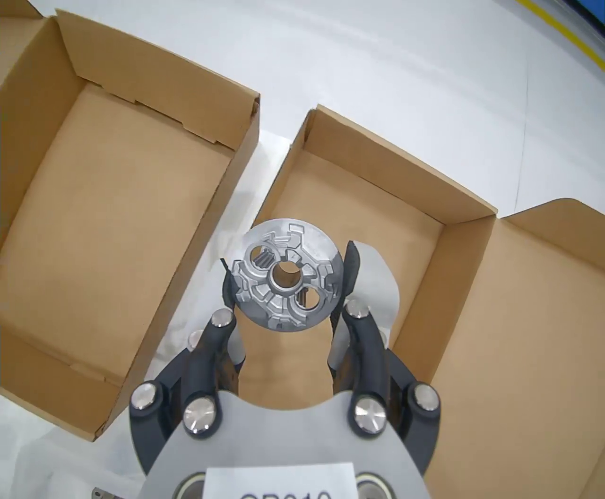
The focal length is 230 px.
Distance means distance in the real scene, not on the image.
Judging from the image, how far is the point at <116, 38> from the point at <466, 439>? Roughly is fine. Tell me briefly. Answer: Estimated: 51 centimeters.
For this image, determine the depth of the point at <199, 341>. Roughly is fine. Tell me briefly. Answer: The depth is 8 centimeters.
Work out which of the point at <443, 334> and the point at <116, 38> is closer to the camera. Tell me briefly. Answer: The point at <116, 38> is nearer.
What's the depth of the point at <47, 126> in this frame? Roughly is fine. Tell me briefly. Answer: About 21 centimeters from the camera.
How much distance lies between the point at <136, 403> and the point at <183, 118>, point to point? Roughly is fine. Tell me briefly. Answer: Roughly 27 centimeters.
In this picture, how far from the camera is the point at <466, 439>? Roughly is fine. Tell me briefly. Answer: It's roughly 22 centimeters from the lens.
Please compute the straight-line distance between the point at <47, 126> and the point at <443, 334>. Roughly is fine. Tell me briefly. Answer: roughly 46 centimeters
